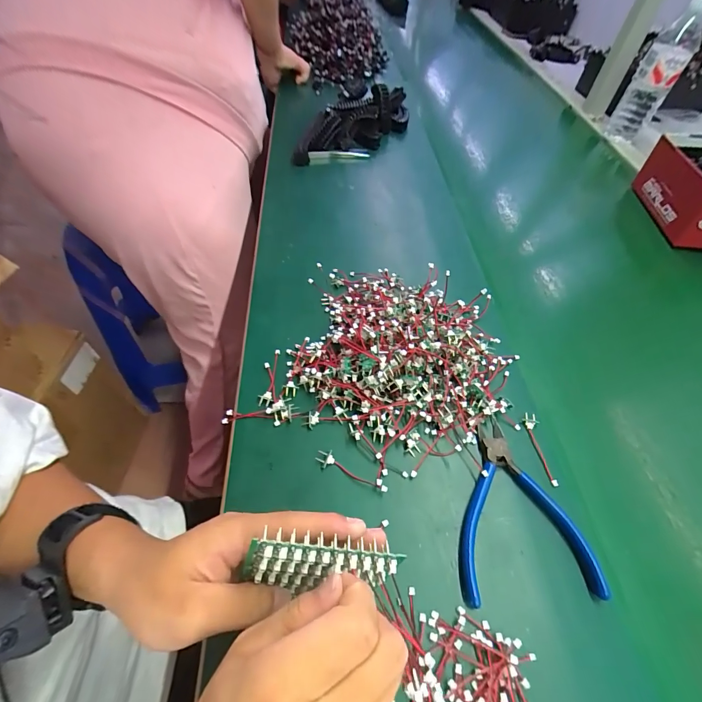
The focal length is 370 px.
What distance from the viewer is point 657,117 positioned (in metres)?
0.877

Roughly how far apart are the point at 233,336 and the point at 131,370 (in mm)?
480

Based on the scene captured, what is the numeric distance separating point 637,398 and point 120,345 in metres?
1.225

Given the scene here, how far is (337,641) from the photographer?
6.04 inches

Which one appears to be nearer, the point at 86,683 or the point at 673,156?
the point at 86,683

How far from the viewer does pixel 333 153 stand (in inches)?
25.48

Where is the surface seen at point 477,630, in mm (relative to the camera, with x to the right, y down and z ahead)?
(88, 195, 259)

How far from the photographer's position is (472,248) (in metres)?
0.611

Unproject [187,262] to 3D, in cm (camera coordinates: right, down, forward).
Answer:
(-28.9, -15.6, 65.7)

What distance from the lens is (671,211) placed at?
23.44 inches

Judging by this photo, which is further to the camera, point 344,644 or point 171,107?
point 171,107

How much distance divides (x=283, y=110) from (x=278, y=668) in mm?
849

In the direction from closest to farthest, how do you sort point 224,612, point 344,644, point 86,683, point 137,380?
point 344,644 < point 224,612 < point 86,683 < point 137,380

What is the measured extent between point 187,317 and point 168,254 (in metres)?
0.128

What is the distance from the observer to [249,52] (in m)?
0.651

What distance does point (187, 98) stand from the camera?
0.628 meters

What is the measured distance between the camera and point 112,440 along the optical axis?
0.857 metres

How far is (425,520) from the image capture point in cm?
30.4

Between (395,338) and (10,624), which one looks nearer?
(10,624)

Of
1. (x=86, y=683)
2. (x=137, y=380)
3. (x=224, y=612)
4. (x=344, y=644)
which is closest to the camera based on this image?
(x=344, y=644)

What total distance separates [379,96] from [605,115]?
0.559 m

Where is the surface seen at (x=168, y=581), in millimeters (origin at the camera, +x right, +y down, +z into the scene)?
(-100, 126, 203)

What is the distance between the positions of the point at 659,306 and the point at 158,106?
940 mm
